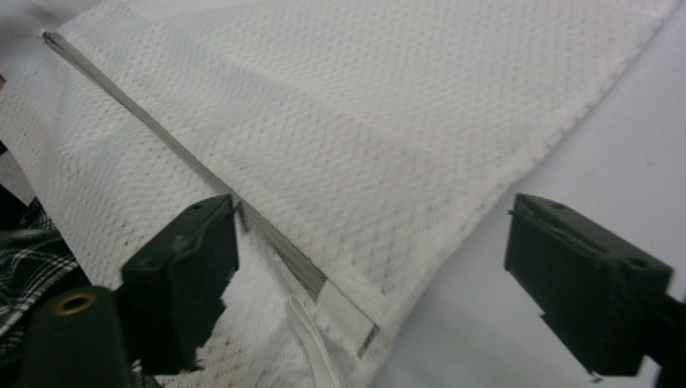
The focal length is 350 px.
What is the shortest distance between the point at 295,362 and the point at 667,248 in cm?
16.6

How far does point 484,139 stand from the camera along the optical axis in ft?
0.619

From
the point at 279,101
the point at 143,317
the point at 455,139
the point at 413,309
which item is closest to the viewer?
the point at 143,317

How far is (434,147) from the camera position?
0.192 m

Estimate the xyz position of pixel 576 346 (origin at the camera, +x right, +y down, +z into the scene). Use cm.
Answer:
(4.9, 3.2, 7.3)

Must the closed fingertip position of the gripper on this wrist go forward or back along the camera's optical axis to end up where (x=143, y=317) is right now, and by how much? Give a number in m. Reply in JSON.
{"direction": "back", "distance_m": 0.044}

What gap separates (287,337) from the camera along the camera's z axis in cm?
15.6

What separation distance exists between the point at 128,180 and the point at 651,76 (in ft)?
1.003

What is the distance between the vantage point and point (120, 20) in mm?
306

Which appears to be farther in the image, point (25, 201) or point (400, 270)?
point (25, 201)

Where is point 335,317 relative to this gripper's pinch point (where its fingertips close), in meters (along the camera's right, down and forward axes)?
(-0.012, 0.048, 0.042)

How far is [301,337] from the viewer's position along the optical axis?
0.154 metres

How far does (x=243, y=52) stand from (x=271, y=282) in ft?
0.577

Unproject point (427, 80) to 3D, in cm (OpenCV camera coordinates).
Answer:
(5.3, -7.1, 21.8)

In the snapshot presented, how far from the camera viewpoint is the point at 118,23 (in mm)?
303

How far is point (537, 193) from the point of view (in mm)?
172

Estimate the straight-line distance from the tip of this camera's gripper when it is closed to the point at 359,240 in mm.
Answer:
63

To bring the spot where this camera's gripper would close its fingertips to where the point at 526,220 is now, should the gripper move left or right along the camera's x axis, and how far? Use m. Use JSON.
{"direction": "right", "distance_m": 0.037}

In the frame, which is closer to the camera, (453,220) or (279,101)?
(453,220)

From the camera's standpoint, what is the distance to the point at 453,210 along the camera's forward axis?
0.171 metres

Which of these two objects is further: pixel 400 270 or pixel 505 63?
pixel 505 63

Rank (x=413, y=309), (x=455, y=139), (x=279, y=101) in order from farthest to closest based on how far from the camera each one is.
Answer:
(x=279, y=101), (x=455, y=139), (x=413, y=309)

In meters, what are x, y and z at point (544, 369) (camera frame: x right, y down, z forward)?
(0.079, 0.069, 0.137)

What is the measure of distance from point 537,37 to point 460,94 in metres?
0.066

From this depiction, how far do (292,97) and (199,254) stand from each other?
0.167 m

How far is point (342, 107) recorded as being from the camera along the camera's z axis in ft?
0.711

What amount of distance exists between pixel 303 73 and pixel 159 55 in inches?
4.89
